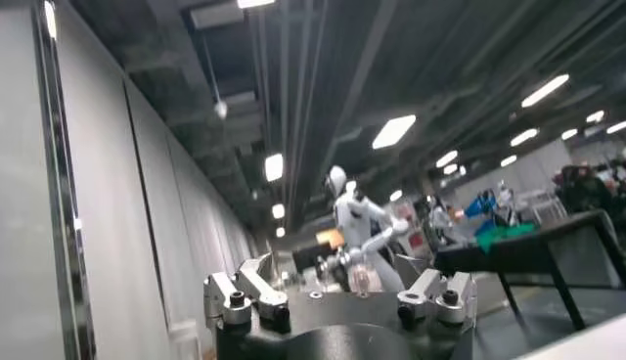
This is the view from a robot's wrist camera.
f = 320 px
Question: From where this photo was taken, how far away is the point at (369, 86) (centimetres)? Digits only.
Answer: 534.4

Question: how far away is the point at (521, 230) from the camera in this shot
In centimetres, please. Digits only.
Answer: 242.8

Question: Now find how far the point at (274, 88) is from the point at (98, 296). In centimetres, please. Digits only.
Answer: 345.0

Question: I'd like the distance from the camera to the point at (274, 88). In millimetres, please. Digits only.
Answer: 4566

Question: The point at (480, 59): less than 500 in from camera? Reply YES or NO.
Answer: YES

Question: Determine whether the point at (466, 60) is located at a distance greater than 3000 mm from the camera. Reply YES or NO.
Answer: YES

